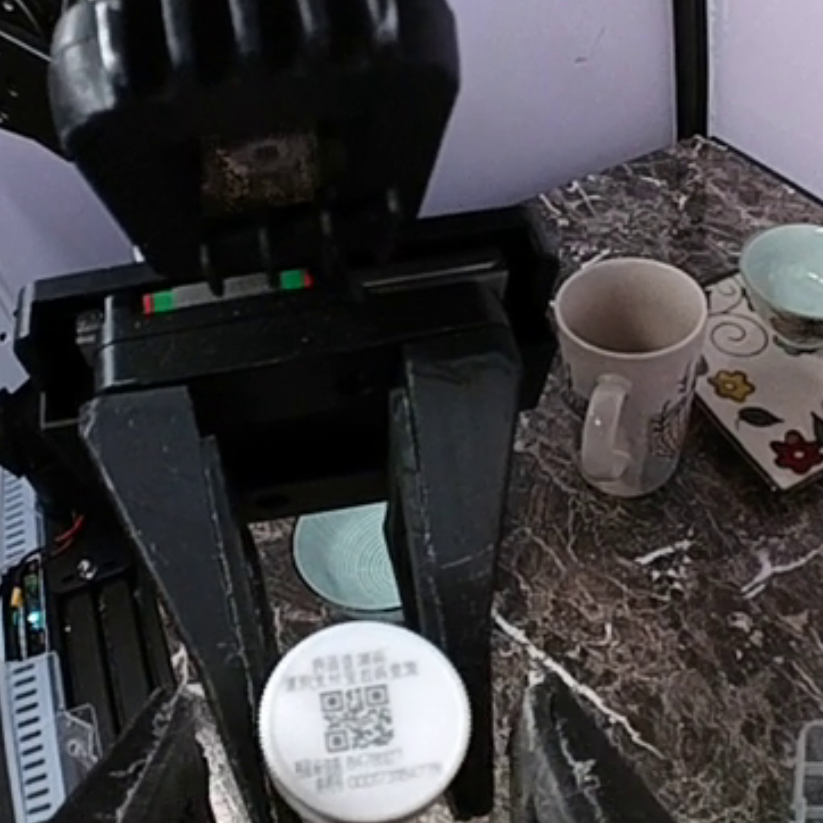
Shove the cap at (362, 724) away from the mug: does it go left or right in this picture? left
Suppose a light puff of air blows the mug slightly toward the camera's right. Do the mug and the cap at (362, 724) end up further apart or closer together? further apart
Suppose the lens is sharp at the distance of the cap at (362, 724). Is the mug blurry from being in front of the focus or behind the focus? behind the focus
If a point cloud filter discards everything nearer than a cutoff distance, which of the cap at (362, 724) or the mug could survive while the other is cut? the mug
